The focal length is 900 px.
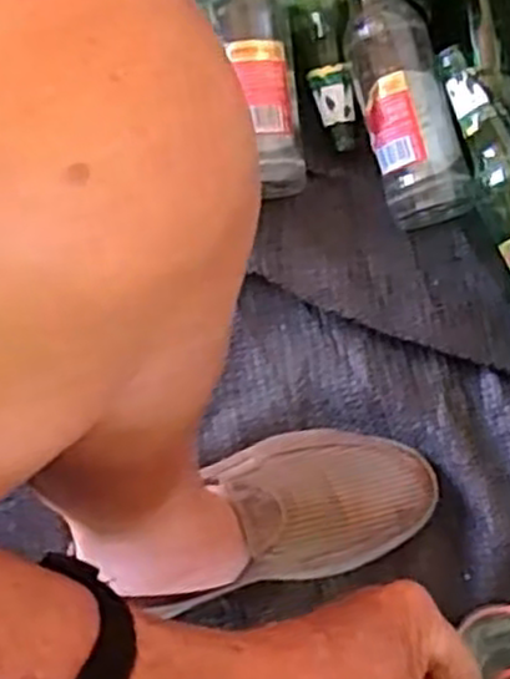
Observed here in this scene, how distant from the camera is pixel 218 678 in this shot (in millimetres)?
339

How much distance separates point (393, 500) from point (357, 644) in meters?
0.26

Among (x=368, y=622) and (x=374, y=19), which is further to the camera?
(x=374, y=19)

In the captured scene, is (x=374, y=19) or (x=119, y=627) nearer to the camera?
(x=119, y=627)

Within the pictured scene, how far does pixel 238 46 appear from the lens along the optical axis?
686 millimetres

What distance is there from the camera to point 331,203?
0.75 m

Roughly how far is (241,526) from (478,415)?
0.692 feet

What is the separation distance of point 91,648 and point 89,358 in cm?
10.8

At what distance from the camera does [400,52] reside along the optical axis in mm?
737

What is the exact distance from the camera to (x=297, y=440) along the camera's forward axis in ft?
2.18

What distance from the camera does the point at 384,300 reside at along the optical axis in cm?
70.4

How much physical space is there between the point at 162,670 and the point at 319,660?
0.252ft

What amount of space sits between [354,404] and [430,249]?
0.482ft

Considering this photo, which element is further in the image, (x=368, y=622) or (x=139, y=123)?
(x=368, y=622)

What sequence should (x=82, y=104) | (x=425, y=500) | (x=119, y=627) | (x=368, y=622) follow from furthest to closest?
1. (x=425, y=500)
2. (x=368, y=622)
3. (x=119, y=627)
4. (x=82, y=104)

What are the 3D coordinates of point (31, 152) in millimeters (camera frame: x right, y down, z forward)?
(-50, -43, 214)

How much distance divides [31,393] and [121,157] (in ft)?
0.26

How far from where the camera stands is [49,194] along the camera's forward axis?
21.9 cm

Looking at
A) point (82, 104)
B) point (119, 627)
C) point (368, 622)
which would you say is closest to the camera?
point (82, 104)

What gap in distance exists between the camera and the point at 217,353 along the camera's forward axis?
1.142 ft

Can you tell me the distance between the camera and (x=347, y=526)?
2.050 feet

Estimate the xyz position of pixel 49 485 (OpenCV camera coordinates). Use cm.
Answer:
(-8.6, 6.3, 39.9)

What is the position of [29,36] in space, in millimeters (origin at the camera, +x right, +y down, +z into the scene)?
(-50, -69, 215)
